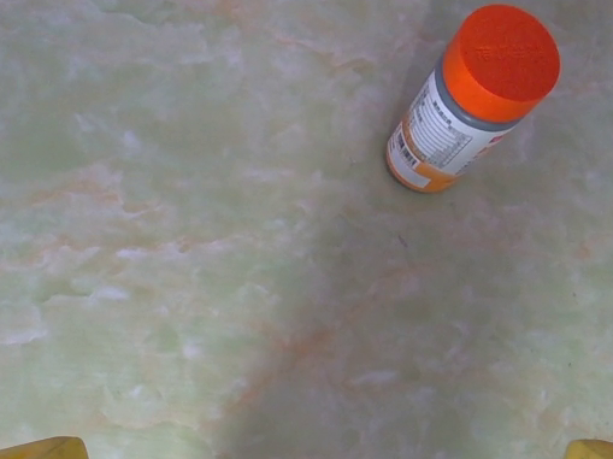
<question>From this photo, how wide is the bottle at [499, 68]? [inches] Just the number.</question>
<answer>1.8</answer>
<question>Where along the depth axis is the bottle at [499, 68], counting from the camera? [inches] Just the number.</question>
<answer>8.4</answer>
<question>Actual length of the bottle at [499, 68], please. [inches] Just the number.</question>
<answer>4.4</answer>
